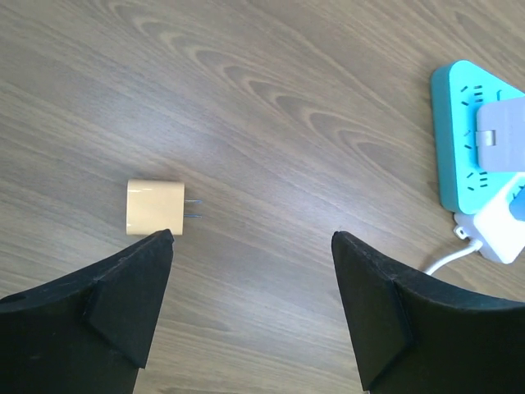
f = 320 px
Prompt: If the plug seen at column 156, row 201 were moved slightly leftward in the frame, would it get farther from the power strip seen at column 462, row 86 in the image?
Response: Yes.

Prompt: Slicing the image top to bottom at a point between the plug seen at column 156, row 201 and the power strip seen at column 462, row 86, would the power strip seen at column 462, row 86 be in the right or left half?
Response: Right.

